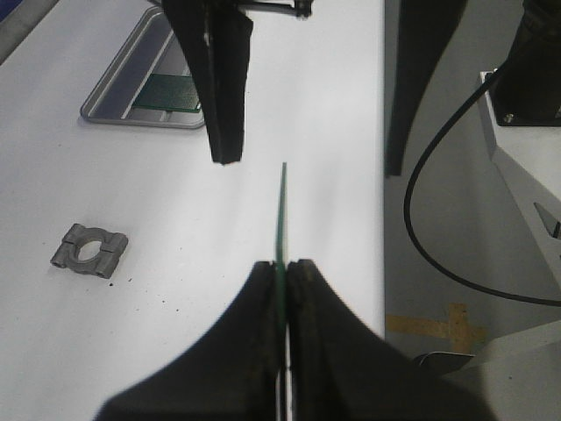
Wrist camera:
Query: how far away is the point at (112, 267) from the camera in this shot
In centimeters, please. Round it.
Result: About 35 cm from the camera.
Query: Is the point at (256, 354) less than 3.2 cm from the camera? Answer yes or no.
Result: No.
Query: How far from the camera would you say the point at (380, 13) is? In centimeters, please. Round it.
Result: 57 cm from the camera.
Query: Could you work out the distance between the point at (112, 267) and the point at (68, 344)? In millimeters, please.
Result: Just about 63 mm.
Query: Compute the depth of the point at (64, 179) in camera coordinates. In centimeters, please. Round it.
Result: It's about 43 cm away.
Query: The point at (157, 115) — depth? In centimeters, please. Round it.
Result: It's about 47 cm away.
